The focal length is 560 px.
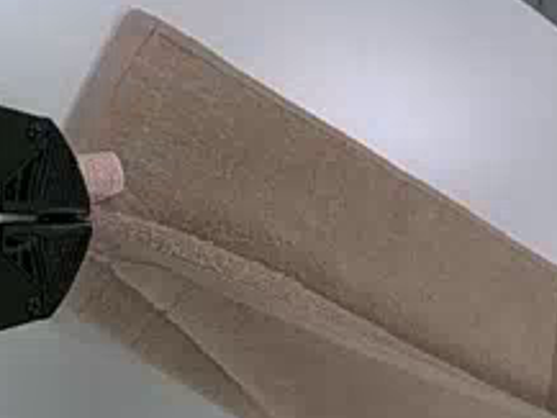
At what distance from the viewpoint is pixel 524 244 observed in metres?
0.476

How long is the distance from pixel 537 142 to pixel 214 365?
14.93 inches

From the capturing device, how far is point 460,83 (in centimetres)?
48.0

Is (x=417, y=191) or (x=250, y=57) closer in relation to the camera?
(x=250, y=57)

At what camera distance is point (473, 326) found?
0.419 metres

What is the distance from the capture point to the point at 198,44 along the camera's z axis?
1.152 ft

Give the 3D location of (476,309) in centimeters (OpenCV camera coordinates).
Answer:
(15.1, 7.7, 42.4)

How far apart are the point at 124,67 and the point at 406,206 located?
0.721 ft

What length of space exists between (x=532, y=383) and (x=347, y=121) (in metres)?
0.255

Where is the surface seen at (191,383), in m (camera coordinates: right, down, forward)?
(-0.048, 0.096, 0.303)

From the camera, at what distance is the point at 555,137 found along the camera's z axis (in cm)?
53.5

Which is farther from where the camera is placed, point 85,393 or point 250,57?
point 250,57

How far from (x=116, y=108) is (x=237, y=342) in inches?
5.78

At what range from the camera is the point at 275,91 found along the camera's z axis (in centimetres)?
37.9

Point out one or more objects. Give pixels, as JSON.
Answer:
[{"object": "pale pink tag", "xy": [103, 175]}]

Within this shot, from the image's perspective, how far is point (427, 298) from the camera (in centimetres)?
40.2

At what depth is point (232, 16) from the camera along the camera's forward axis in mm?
374

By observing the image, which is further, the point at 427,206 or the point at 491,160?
the point at 491,160
